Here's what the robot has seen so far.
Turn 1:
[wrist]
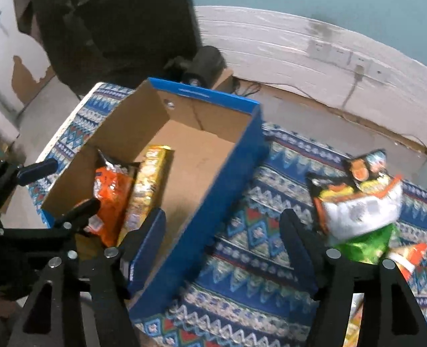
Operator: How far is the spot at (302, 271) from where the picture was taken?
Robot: The depth is 79 mm.
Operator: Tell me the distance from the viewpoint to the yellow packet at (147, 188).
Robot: Around 316 mm.
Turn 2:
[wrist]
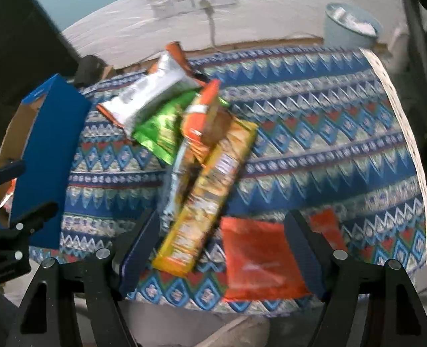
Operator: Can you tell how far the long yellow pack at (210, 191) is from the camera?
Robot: About 252 mm.
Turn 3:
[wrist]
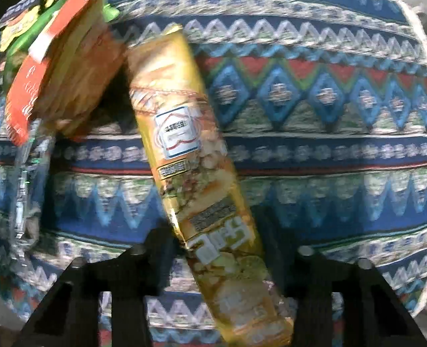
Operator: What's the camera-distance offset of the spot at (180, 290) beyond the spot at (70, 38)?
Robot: by 53 mm
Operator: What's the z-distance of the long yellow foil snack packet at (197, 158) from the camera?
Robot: It's roughly 102 mm from the lens.
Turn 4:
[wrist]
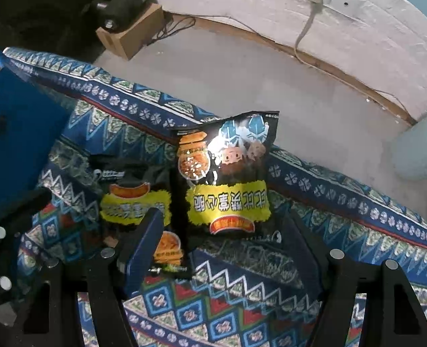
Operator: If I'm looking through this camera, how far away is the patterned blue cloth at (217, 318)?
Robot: Around 171 mm.
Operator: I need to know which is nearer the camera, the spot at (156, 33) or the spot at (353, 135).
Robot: The nearer one is the spot at (353, 135).
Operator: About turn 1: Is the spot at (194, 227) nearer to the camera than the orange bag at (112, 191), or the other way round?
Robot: the spot at (194, 227)
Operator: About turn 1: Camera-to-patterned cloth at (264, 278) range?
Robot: That's 265 mm.
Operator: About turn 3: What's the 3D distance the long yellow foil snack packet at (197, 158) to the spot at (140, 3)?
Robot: approx 150 mm
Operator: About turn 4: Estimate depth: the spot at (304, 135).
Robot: Its depth is about 572 mm.
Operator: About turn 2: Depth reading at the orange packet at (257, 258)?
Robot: Roughly 205 mm.
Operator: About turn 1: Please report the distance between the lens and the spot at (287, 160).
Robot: 329 mm.
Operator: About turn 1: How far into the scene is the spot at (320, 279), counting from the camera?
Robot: It's 66 mm away.
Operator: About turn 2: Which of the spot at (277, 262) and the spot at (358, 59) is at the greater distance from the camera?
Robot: The spot at (358, 59) is farther.
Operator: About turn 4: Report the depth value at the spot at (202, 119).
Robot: 177 mm or so.
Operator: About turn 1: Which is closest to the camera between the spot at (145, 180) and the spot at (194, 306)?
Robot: The spot at (194, 306) is nearer the lens.
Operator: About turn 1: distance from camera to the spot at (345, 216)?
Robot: Somewhere near 216 mm.
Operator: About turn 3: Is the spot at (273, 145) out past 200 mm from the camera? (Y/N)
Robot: N
